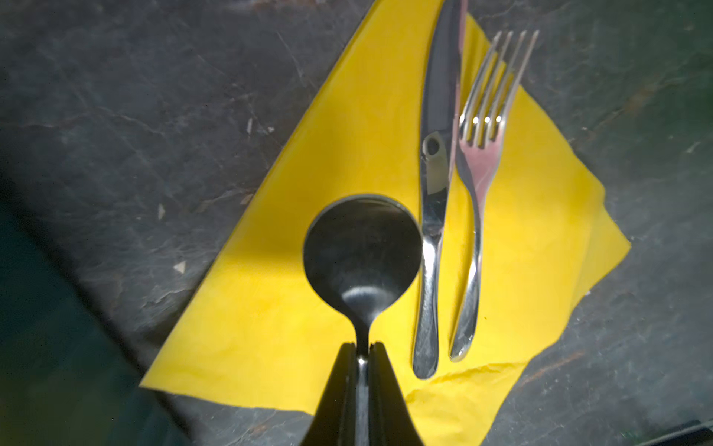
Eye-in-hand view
Judged by distance to the camera, the spoon at (345, 279) versus the thin yellow paper napkin at (256, 338) is closer.
From the camera's view, the thin yellow paper napkin at (256, 338) is located, with respect to the hand, on the left.
With respect to the fork at (481, 131), the spoon at (345, 279) is positioned to the left in the frame.
Compared with the knife at (439, 106), the jaws are further to the left in the image.
The thin yellow paper napkin at (256, 338) is the target; the vertical direction the fork at (481, 131) needs to travel in the image is down.
